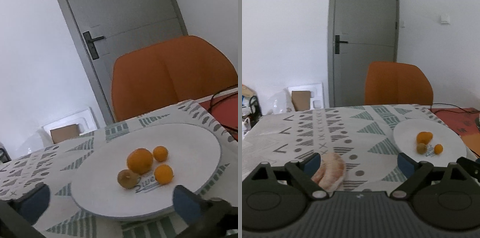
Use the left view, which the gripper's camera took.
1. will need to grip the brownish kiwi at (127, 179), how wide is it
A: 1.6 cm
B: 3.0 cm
B
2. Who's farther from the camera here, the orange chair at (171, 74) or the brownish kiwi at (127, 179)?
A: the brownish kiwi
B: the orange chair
B
